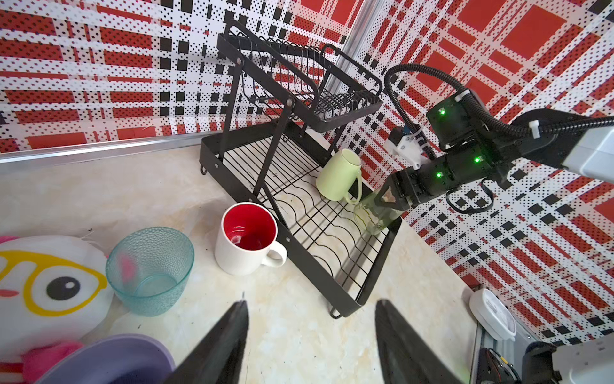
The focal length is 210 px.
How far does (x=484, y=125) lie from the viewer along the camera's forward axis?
312 mm

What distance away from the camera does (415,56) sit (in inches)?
23.58

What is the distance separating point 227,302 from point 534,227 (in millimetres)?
712

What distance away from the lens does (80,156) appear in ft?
1.202

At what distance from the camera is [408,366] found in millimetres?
62

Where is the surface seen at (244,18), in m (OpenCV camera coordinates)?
(-0.137, -0.333, 0.445)

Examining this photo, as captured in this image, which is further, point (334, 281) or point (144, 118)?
point (144, 118)

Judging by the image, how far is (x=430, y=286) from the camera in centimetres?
52.9

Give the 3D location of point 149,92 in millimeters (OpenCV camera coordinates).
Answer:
(-321, -183, 428)

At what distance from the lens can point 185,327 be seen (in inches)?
11.20

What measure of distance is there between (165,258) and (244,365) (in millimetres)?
171

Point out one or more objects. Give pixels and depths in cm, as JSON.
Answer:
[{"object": "teal cup", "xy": [149, 269], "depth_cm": 29.2}, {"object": "black dish rack", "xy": [375, 276], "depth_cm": 40.0}, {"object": "lavender cup", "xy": [109, 362], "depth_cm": 17.8}, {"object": "translucent green tumbler", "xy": [372, 218], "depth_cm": 51.3}, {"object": "pale-green mug", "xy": [337, 176], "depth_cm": 50.2}, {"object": "white red-lined mug", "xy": [247, 239], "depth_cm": 38.9}]

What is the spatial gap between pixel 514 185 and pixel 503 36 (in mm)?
324

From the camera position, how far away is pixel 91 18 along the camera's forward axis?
0.309 meters

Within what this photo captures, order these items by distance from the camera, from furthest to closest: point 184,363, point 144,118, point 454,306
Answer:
point 454,306 → point 144,118 → point 184,363

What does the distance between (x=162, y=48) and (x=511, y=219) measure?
86.3cm

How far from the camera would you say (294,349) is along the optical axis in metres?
0.322

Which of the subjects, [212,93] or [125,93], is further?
[212,93]
